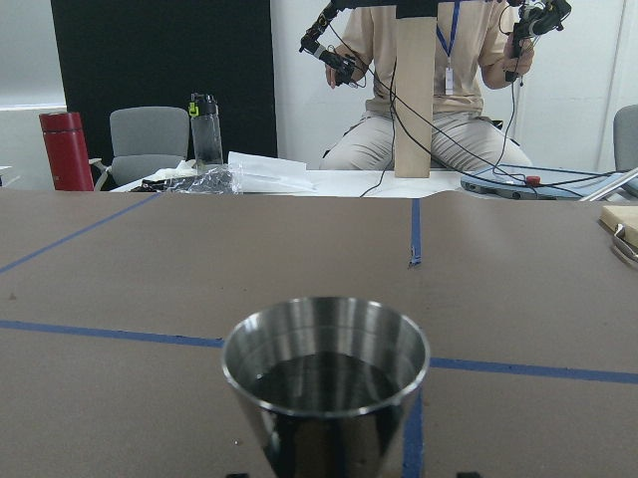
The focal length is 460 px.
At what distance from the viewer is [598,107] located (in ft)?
7.55

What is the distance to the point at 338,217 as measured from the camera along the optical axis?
59.3 cm

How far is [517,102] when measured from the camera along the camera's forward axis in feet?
7.74

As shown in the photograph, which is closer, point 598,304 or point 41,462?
point 41,462

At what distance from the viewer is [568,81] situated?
228.5 centimetres

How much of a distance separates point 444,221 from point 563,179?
2.123 ft

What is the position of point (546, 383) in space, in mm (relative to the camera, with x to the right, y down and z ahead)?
(134, 84, 272)

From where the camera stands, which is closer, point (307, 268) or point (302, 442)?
point (302, 442)

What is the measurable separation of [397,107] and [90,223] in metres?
0.84

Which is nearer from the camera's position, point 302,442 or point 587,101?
point 302,442

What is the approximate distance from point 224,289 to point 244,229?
0.532ft

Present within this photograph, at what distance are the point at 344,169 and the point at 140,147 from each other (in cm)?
146.7

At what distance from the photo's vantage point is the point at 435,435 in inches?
9.31

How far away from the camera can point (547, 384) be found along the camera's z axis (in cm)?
27.1

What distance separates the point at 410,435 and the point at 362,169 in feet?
4.13

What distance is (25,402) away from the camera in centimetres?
27.2

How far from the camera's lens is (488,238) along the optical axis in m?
0.50

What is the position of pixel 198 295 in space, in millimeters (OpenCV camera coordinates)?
(-103, 46, 398)

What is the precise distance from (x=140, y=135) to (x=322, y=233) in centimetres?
218.2

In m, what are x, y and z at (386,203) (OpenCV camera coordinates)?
(0.093, -0.053, 0.644)

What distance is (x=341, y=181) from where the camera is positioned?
4.077ft

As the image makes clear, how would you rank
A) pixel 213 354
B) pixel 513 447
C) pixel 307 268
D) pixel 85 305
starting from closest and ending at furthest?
1. pixel 513 447
2. pixel 213 354
3. pixel 85 305
4. pixel 307 268

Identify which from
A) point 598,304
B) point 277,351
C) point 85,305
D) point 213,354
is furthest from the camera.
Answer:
point 85,305
